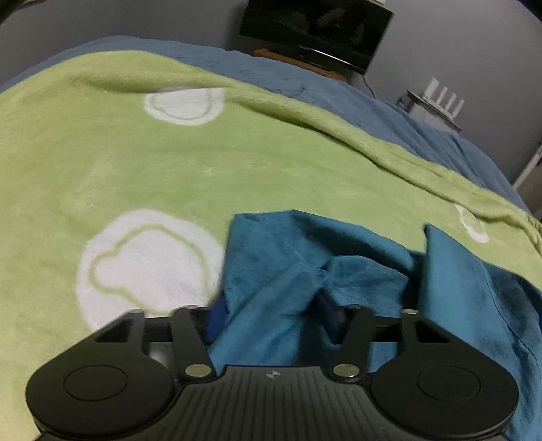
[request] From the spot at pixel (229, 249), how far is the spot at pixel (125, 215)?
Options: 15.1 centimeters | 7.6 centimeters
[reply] 7.6 centimeters
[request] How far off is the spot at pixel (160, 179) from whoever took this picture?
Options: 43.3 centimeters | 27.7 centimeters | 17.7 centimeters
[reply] 17.7 centimeters
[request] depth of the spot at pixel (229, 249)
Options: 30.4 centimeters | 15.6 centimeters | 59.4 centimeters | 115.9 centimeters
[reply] 15.6 centimeters
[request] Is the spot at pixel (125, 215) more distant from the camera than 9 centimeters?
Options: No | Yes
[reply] Yes
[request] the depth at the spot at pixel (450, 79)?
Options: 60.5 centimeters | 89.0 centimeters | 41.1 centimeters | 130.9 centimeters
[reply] 130.9 centimeters
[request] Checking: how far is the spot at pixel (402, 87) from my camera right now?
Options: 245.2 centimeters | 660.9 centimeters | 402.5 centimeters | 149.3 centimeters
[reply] 149.3 centimeters
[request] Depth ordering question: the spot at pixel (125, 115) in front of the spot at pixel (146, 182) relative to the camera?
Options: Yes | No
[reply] No
